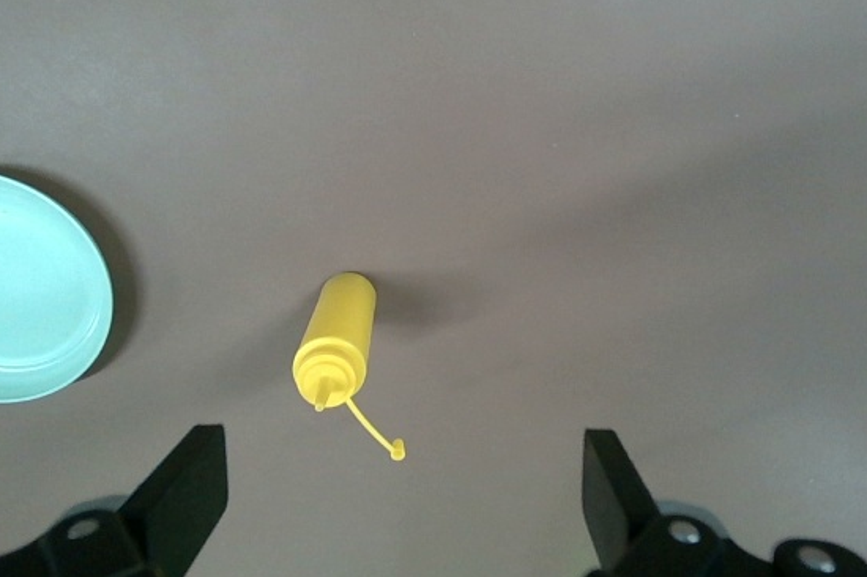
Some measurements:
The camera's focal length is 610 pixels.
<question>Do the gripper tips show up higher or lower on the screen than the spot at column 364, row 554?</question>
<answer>higher</answer>
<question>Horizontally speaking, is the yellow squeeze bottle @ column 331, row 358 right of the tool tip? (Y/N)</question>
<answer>N</answer>
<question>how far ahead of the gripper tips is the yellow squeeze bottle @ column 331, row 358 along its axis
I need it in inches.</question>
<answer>roughly 8.7 inches</answer>
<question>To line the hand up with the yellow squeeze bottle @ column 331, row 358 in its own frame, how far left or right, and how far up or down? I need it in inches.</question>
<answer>left: 2.5 inches, down: 2.2 inches</answer>
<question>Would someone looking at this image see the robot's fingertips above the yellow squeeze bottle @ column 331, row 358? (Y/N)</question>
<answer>N</answer>
